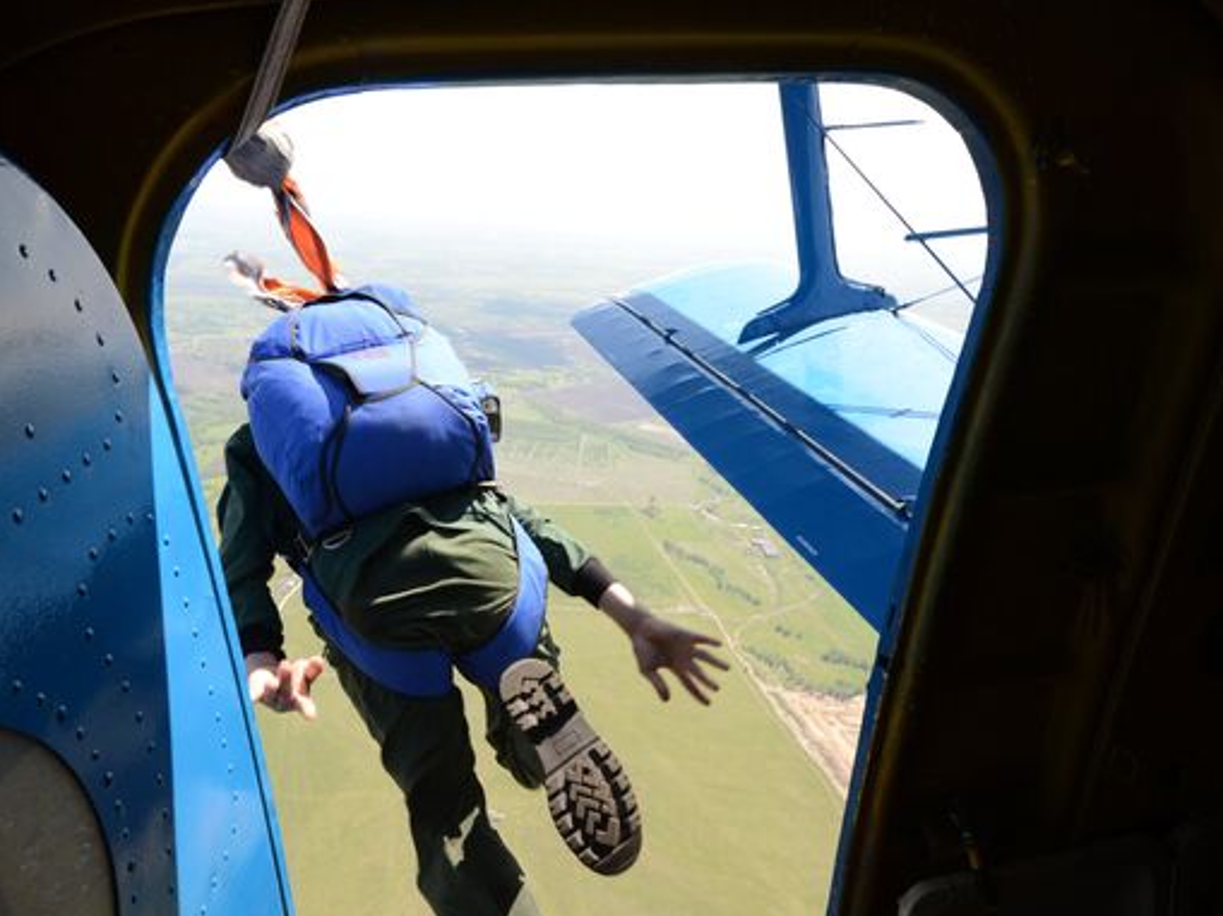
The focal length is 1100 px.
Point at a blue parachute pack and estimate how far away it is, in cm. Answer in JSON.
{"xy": [380, 453], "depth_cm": 149.6}
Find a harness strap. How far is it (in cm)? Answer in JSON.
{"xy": [433, 659], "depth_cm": 168.9}
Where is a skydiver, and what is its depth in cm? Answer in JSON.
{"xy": [433, 611], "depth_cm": 153.7}
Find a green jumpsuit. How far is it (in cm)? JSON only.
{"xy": [419, 609], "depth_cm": 153.5}
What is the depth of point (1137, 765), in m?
1.788
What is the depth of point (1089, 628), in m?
1.685
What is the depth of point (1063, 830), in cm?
184.7
